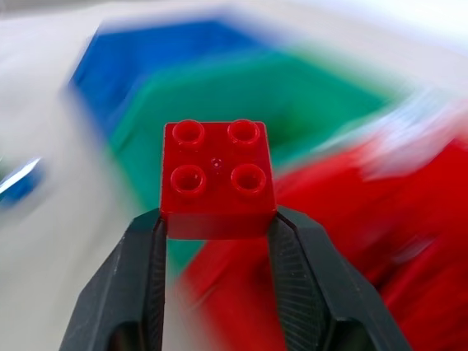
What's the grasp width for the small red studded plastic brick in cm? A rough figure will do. ~3 centimetres.
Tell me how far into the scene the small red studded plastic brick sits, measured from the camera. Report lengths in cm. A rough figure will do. ~9 centimetres.
